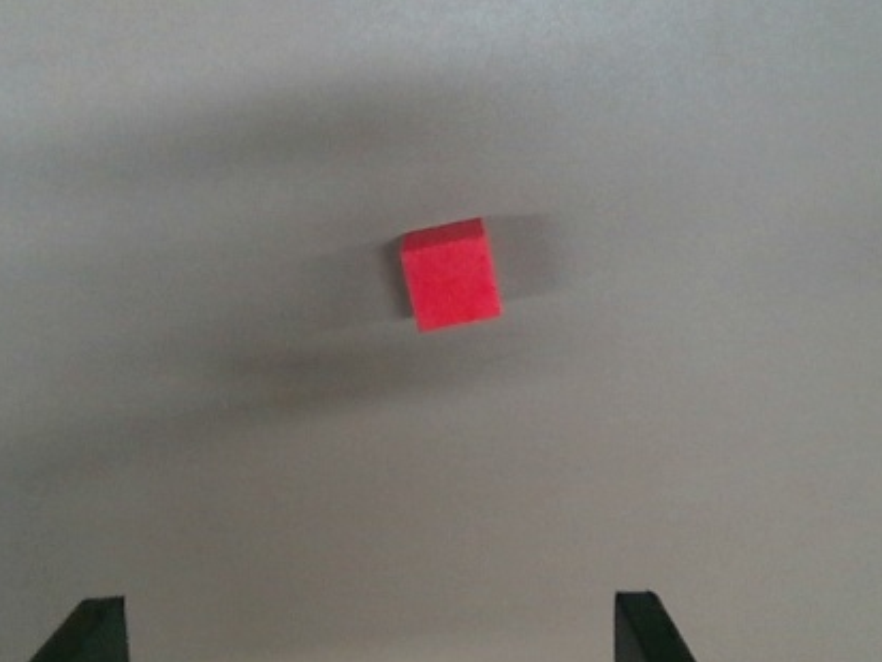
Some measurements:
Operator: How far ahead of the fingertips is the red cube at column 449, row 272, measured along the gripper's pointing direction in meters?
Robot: 0.179
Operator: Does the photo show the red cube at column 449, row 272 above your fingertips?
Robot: yes
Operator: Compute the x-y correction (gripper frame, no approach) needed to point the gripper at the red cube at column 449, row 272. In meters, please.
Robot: 0.021 to the right and 0.054 up
